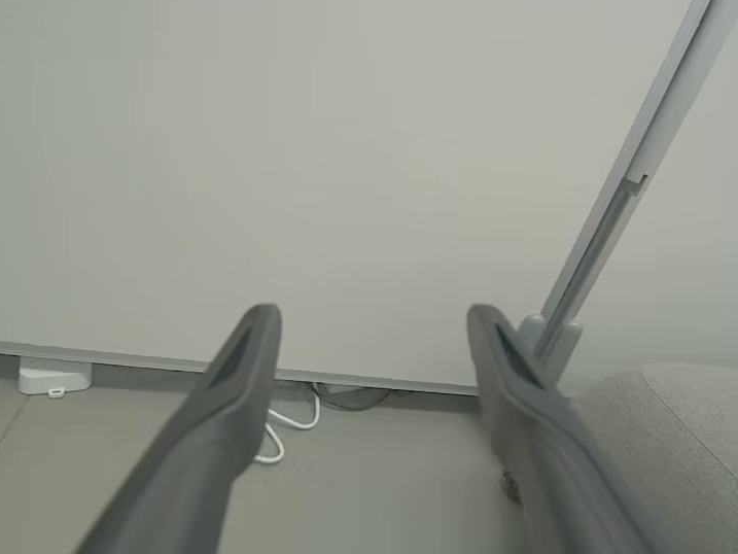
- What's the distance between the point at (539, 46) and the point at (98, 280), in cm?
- Looks like 63.4cm.
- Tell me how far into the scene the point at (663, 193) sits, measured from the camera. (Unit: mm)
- Somewhere near 742mm.
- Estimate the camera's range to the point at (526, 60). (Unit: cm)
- It's 61.9cm away.
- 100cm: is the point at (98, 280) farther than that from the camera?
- Nope.
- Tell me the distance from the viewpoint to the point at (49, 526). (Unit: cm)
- Roughly 55.7cm.
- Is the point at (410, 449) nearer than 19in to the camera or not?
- Nope.
